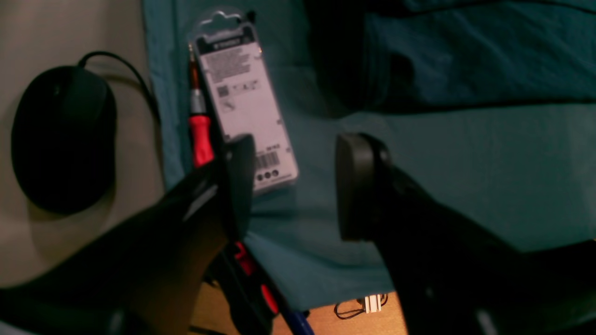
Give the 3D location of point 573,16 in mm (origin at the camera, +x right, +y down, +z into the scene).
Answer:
(260, -148, 236)

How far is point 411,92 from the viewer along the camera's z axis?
8.71 inches

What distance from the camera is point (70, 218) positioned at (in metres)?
0.204

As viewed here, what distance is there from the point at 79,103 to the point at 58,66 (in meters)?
0.041

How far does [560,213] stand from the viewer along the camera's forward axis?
0.243 meters

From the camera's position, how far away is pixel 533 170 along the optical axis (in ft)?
0.784

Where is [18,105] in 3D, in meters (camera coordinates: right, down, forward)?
(-0.225, -0.051, 0.195)

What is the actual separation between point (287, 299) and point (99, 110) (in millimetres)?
208

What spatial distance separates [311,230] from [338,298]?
6.2cm

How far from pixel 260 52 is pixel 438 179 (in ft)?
0.625

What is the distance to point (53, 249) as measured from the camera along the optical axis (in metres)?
0.204

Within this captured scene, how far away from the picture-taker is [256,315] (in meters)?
0.176

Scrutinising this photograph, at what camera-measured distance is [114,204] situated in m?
0.206

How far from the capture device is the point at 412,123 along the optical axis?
228 millimetres

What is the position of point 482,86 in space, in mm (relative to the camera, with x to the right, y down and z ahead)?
(164, -77, 230)

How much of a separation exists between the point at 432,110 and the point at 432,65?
0.040 metres

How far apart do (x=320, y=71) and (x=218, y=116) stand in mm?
94

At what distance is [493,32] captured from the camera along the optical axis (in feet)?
0.749
